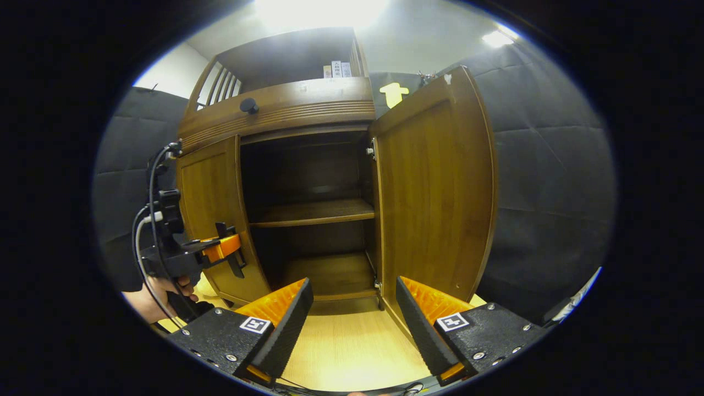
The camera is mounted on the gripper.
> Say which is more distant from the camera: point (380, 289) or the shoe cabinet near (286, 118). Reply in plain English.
Looks like point (380, 289).
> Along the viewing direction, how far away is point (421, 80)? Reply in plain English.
Estimated at 66.6 cm.
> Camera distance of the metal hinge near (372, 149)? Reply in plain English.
23.2 cm, roughly.
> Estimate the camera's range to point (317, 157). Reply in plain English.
Around 44.3 cm.
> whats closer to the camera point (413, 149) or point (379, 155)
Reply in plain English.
The nearer one is point (413, 149).
